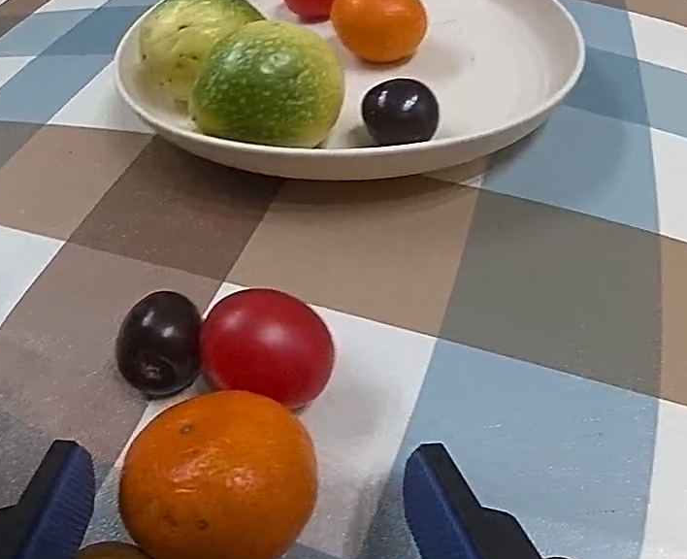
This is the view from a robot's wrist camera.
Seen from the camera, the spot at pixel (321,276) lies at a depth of 17.8 centimeters.
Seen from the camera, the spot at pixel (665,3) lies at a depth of 31.1 centimeters.
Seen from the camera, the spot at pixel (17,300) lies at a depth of 17.8 centimeters.
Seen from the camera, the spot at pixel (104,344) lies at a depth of 16.5 centimeters.
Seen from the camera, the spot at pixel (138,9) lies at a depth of 33.2 centimeters.
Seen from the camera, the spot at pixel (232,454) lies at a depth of 10.4 centimeters.
